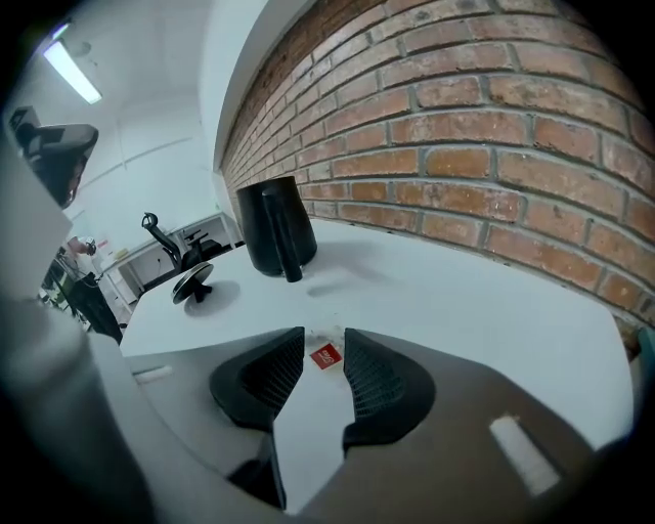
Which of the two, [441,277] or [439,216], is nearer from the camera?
[441,277]

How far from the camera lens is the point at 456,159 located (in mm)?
163

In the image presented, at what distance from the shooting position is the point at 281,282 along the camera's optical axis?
0.220m

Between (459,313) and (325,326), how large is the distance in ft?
0.455

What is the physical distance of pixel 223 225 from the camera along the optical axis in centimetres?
192.6

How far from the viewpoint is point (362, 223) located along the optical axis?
14.50 inches

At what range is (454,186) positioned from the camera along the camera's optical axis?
184mm

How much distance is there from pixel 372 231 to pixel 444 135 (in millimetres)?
231

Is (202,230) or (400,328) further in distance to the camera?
(202,230)

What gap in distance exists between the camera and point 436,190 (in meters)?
0.210

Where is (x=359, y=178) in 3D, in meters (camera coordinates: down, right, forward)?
(-0.175, 0.074, 0.318)

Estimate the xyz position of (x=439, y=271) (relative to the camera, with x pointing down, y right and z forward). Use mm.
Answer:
(21, 155, 183)

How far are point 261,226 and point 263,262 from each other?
0.057 meters

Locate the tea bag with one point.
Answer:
(326,355)

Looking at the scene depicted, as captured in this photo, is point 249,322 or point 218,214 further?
point 218,214

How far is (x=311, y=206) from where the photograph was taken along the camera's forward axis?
1.665 ft

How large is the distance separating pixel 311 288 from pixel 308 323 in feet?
0.187

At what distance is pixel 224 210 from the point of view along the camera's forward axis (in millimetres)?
2067
